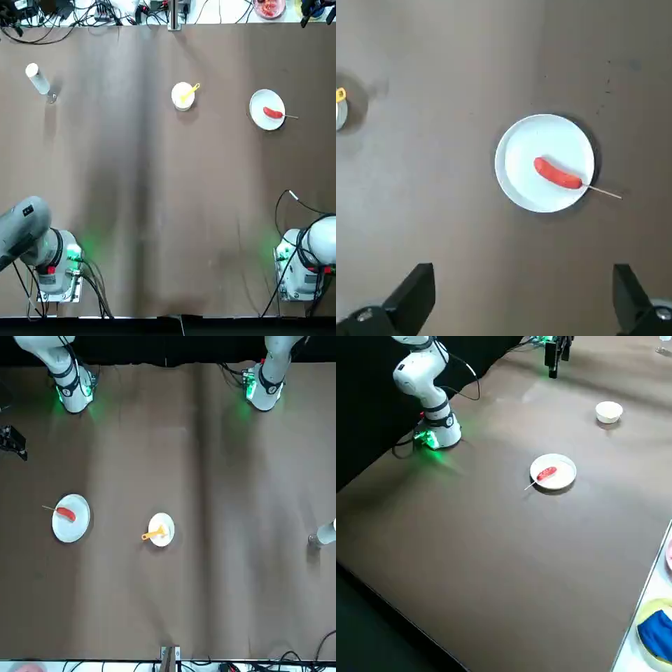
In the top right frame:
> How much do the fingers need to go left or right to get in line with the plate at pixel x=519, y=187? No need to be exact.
Left by 4 centimeters
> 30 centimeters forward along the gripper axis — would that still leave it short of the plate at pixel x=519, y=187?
Yes
